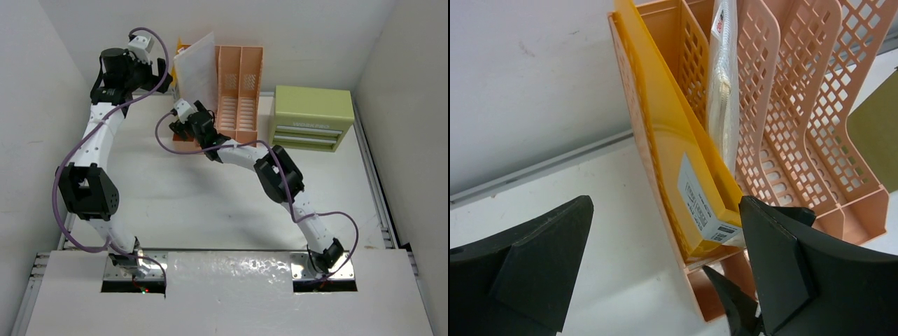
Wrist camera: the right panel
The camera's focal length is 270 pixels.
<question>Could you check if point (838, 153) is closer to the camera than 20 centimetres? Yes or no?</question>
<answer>no</answer>
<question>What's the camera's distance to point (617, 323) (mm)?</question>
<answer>The camera is 393 millimetres from point (617, 323).</answer>
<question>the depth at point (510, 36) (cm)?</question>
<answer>Roughly 32.2 centimetres.</answer>
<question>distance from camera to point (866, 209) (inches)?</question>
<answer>Somewhere near 17.5 inches.</answer>
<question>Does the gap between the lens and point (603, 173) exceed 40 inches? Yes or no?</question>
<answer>no</answer>
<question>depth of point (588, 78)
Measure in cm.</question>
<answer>Roughly 42.2 centimetres.</answer>
